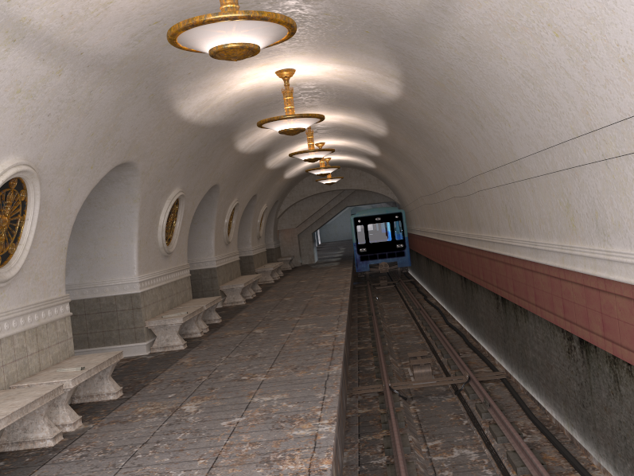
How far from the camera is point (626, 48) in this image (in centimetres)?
414

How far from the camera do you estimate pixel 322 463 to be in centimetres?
512

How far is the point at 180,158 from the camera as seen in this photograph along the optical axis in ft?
38.8

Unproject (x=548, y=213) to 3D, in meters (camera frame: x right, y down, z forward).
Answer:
(2.47, -0.26, 7.44)

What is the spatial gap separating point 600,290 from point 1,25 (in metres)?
5.33

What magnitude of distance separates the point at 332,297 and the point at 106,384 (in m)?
8.71

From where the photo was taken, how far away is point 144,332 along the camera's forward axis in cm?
1120

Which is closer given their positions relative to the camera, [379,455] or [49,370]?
[49,370]

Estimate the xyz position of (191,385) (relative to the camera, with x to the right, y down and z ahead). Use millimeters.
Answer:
(-1474, 1731, 8409)

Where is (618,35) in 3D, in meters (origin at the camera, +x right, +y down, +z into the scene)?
(1.80, -1.21, 4.12)

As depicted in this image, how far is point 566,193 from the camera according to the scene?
6610mm

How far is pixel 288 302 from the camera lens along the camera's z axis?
16.4 m

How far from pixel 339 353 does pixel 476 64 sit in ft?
14.0

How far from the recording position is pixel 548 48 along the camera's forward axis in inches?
202

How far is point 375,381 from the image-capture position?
11.9 metres

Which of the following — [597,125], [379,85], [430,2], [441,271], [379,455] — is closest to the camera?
[597,125]

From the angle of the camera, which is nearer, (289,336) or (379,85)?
(379,85)

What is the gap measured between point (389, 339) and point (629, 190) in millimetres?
11581

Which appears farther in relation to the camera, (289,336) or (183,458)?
(289,336)

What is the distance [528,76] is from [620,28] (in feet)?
6.19

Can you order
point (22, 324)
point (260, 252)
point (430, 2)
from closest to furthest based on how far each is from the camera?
1. point (430, 2)
2. point (22, 324)
3. point (260, 252)

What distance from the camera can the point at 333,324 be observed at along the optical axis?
39.5 ft

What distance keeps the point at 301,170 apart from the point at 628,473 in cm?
2065
